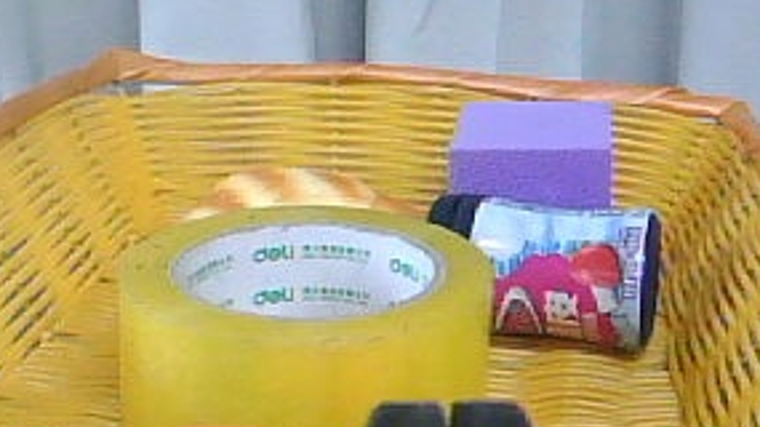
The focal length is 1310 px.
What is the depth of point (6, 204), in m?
0.443
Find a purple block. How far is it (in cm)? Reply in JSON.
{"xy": [540, 153], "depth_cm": 46.9}
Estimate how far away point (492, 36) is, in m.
0.727
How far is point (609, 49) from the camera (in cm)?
75.1
